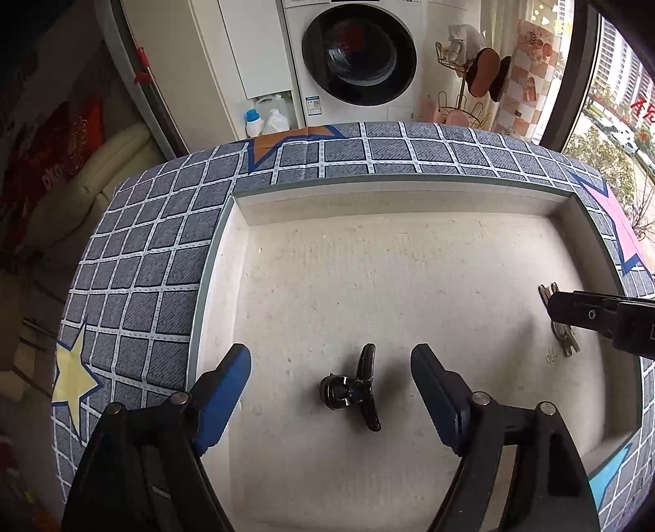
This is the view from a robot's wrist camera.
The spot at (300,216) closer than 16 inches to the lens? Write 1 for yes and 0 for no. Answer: 1
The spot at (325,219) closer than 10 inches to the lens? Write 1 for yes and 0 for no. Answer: 1
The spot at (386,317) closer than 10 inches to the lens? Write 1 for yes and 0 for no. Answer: 1
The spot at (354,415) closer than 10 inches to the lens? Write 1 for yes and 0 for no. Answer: 1
